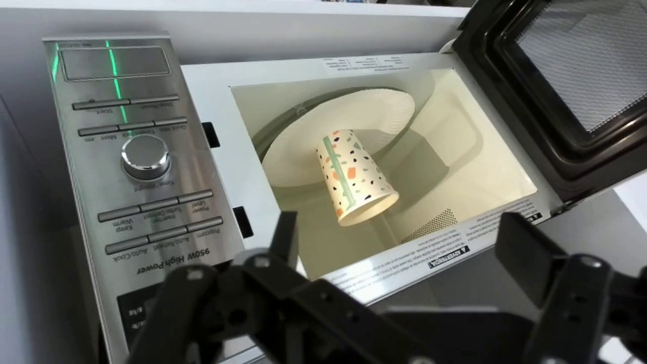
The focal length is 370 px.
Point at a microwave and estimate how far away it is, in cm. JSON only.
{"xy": [143, 156], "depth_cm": 24.0}
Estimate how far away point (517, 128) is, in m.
0.46
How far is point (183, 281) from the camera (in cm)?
10.4
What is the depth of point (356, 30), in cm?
42.8
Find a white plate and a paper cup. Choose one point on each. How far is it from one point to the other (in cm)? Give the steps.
White plate: at (293, 146), depth ≈ 48.4 cm
Paper cup: at (354, 172), depth ≈ 47.3 cm
Offset across the image ≈ 8.6 cm
Depth offset = 48.4 − 47.3 = 1.1 cm
Total distance = √(offset across the image² + depth offset²) = √(8.6² + 1.1²) = 8.7 cm
